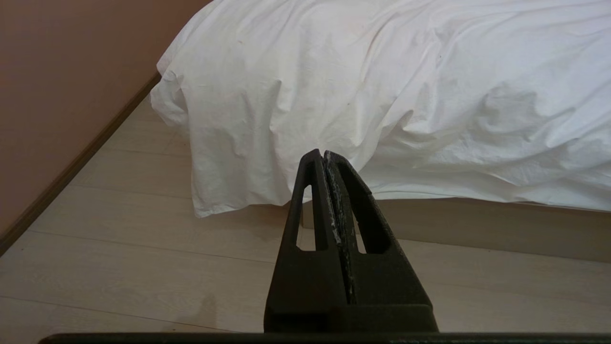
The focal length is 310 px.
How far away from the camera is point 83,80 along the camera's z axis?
108.2 cm

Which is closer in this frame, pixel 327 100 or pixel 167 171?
pixel 327 100

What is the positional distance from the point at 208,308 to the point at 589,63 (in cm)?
90.8

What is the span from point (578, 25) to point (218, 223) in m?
0.934

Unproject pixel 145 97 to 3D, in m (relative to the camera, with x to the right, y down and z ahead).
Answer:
(-0.734, -0.344, 1.412)

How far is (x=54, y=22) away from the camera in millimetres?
962

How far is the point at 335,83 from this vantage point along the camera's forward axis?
465 mm

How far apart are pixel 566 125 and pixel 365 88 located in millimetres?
305

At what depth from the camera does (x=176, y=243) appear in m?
0.908

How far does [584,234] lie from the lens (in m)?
0.758

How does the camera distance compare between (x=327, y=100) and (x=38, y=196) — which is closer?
(x=327, y=100)

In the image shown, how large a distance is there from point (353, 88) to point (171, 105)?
0.369 m

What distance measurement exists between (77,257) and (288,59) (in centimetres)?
85.6

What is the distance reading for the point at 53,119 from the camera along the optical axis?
992 millimetres

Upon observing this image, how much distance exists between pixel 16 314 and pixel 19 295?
0.170 feet

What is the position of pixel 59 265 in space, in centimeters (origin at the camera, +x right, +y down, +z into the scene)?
(-69.6, 26.3, 86.7)

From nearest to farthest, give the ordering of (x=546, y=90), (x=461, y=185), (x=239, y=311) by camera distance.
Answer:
(x=546, y=90)
(x=461, y=185)
(x=239, y=311)

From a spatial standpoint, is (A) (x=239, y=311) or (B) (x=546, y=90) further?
(A) (x=239, y=311)

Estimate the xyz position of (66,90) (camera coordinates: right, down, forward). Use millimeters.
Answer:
(-799, -274, 1023)

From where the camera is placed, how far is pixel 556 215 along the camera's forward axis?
28.56 inches

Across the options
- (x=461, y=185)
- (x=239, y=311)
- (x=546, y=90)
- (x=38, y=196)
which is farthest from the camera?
(x=38, y=196)

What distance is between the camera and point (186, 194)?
40.24 inches

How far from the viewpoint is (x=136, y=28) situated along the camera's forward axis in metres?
1.314
